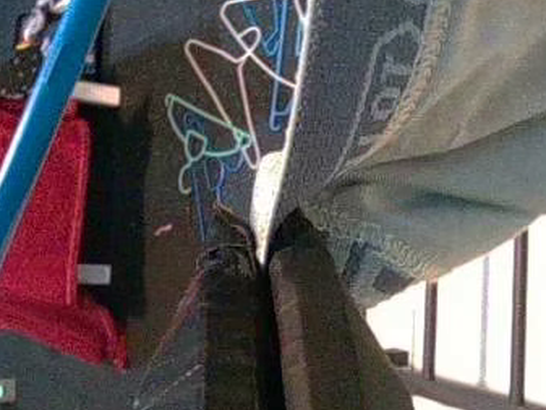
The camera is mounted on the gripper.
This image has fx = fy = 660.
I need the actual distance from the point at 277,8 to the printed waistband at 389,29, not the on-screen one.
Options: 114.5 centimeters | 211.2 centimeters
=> 114.5 centimeters
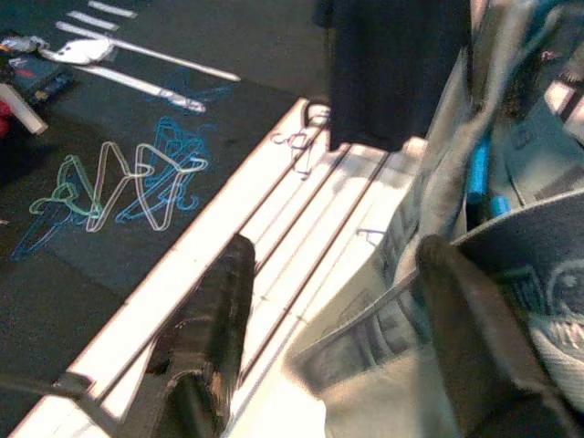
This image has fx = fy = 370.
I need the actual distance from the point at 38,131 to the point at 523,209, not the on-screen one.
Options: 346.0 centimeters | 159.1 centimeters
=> 159.1 centimeters
